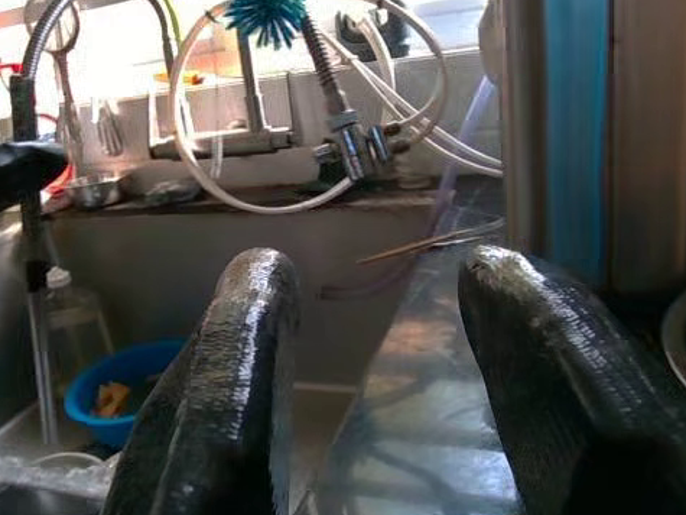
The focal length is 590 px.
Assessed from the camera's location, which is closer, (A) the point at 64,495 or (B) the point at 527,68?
(A) the point at 64,495

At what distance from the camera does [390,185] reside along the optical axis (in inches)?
23.12

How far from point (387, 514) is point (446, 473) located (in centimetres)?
2.6

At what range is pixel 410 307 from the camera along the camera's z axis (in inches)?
12.74

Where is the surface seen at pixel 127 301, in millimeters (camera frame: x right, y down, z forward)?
(-275, 56, 723)

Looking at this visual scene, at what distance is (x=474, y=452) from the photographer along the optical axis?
0.677ft

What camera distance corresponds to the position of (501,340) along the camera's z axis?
0.274 feet

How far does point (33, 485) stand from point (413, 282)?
22.5 centimetres

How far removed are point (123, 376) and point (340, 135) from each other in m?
0.432

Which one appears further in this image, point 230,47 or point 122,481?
point 230,47

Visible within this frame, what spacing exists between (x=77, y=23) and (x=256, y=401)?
2.429 feet

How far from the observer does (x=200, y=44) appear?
0.623m

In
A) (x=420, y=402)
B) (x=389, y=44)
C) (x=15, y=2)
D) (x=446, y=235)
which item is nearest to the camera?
(x=420, y=402)

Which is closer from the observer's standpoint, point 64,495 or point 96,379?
point 64,495

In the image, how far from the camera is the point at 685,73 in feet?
0.825

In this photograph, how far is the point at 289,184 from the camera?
64.7cm

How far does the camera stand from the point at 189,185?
65.2 centimetres

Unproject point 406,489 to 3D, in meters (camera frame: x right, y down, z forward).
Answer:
(0.020, 0.075, 0.192)

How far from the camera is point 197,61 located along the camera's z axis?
63.0 cm

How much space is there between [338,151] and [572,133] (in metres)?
0.203

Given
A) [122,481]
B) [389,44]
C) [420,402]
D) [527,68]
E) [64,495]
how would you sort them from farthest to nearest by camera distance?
[389,44] → [527,68] → [420,402] → [64,495] → [122,481]

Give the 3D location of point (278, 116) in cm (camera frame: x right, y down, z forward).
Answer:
(-7.1, -15.1, 60.8)

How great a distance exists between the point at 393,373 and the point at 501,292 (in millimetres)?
182
